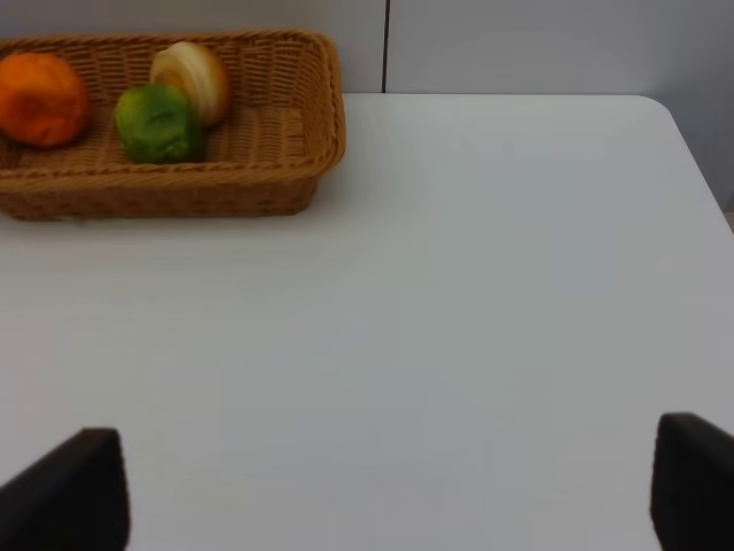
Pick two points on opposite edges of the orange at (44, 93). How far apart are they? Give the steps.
True size ≈ 7.2 cm
Endpoints: (44, 54), (44, 147)
Size in the image = 147 - 54 = 93 px
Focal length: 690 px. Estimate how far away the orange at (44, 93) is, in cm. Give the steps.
Depth = focal length · true size / size in the image = 690 · 7.2 / 93 = 53.4 cm
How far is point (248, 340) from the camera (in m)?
0.470
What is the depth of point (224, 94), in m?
0.587
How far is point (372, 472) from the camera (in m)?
0.405
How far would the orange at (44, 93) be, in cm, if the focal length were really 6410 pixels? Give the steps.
Depth = focal length · true size / size in the image = 6410 · 7.2 / 93 = 496.3 cm
